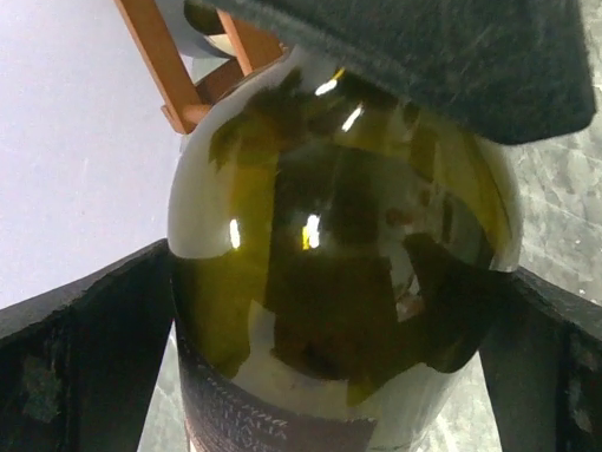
(1) Lateral shift needed to align the end effector with the olive-green wine bottle @ (346, 220)? I need it in centimeters. Just the number. Use signs: + is right.
Solution: +0.7
(2) From the camera, how far is the olive-green wine bottle @ (346, 220)? I need it in centimeters. Just the number.
Solution: 7.9
